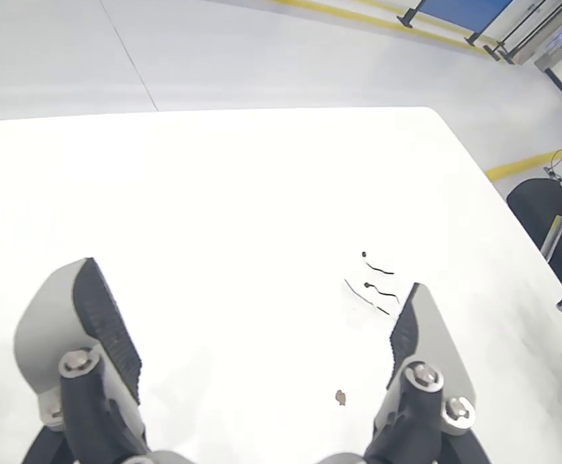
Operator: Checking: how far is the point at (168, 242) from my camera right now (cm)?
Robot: About 28.6 cm
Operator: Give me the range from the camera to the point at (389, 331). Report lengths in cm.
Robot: About 35.4 cm
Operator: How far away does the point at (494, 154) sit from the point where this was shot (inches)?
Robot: About 98.0 in
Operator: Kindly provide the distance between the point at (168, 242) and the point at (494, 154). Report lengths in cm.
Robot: About 280.5 cm
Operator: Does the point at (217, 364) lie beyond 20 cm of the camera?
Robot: Yep
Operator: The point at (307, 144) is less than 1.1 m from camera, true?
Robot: Yep
